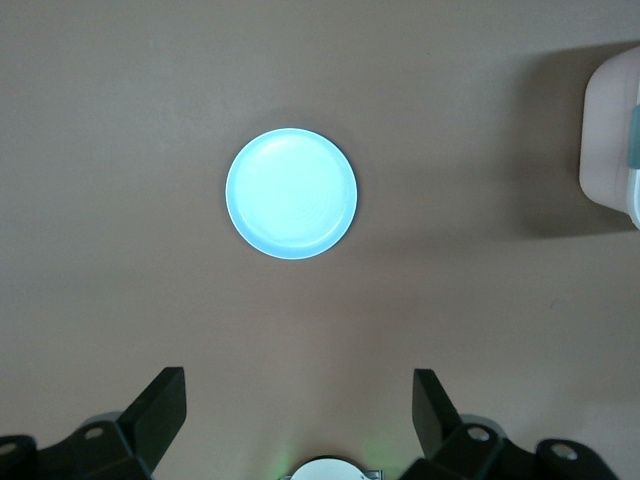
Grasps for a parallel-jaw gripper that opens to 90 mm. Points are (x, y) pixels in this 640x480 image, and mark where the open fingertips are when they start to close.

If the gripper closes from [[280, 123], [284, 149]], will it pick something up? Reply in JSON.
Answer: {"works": true}

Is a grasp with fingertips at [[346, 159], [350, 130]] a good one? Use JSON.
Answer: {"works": false, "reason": "finger_hits_object"}

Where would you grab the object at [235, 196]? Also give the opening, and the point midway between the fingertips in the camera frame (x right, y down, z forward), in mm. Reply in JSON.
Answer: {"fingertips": [[319, 173], [352, 146]], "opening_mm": 60, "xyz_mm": [18, -119, 547]}

